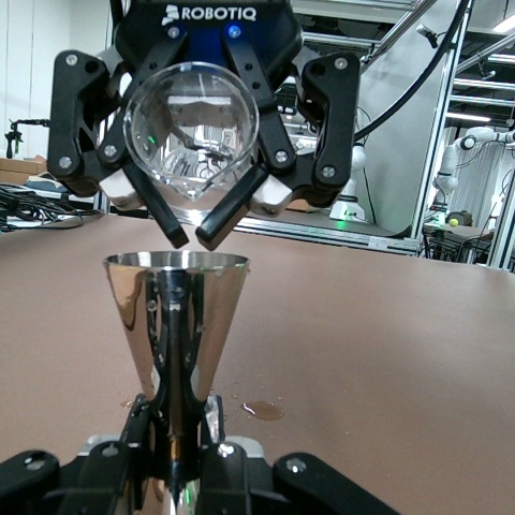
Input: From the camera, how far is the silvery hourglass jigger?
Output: 0.111 m
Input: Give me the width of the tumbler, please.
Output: 0.055 m
